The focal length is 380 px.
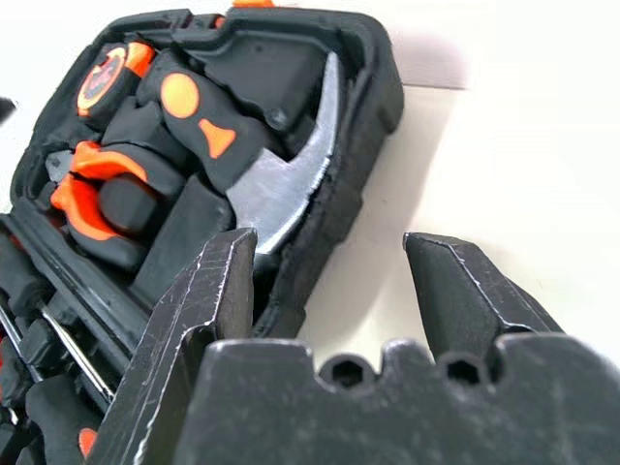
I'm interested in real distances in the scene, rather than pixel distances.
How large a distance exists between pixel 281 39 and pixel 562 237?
0.135 meters

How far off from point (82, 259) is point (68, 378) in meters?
0.053

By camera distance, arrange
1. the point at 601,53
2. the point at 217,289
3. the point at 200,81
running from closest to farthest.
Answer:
the point at 217,289
the point at 601,53
the point at 200,81

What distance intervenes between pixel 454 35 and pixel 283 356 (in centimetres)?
15.3

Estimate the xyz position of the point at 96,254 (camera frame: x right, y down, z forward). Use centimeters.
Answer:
(-9.7, 1.1, 17.5)

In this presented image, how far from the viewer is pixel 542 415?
1.86 inches

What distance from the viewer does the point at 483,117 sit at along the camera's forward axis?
0.135m

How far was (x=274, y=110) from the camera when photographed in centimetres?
15.5

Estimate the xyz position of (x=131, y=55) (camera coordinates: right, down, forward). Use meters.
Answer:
(-0.105, -0.105, 0.228)

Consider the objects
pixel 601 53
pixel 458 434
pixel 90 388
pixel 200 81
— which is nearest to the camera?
pixel 458 434

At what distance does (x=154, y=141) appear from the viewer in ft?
0.615

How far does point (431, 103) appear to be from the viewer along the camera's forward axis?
0.486 ft

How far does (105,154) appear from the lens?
197 millimetres

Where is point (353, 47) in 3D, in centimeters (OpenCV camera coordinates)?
(1.7, -6.7, 13.9)

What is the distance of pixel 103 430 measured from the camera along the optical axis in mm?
59

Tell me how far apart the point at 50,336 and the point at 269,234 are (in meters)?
0.129

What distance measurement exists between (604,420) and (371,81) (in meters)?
0.109

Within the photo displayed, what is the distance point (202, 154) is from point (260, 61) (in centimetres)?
5.0

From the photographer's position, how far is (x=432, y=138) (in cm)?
14.2

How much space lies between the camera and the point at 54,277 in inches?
7.28

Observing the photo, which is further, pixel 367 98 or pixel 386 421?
pixel 367 98

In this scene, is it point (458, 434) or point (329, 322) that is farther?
point (329, 322)

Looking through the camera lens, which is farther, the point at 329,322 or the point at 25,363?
the point at 25,363
